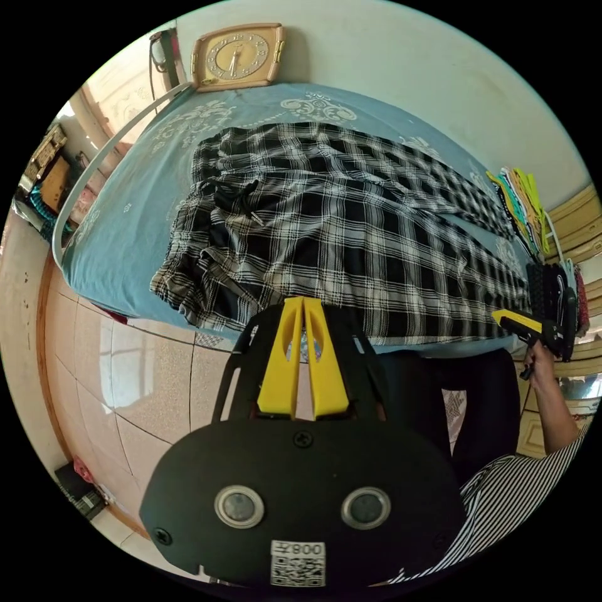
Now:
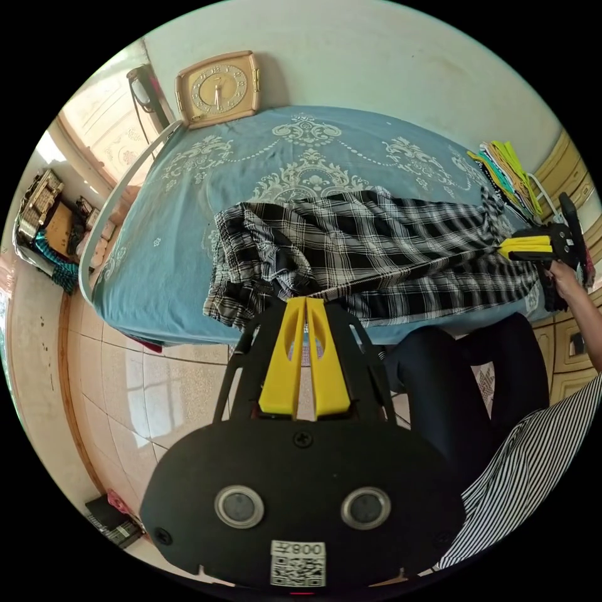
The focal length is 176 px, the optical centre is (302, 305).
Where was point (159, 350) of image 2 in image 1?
[125, 321]
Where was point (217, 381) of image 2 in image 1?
[183, 361]
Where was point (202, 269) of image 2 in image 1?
[161, 243]
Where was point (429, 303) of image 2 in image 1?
[412, 326]
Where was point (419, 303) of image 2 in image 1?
[401, 324]
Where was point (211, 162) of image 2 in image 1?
[205, 126]
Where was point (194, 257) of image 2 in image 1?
[156, 229]
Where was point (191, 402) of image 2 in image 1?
[154, 378]
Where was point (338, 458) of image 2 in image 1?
on the gripper
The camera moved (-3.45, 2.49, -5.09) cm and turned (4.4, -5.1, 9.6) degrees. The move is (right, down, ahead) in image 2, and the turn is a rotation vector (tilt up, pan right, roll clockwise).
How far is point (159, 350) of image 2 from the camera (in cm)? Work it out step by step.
Same point in image 1: (125, 321)
Lens distortion: too large to triangulate
Estimated depth ≈ 55.9 cm
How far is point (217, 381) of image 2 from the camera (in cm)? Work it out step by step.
Same point in image 1: (183, 361)
Lens distortion: too large to triangulate
Estimated depth ≈ 79.7 cm
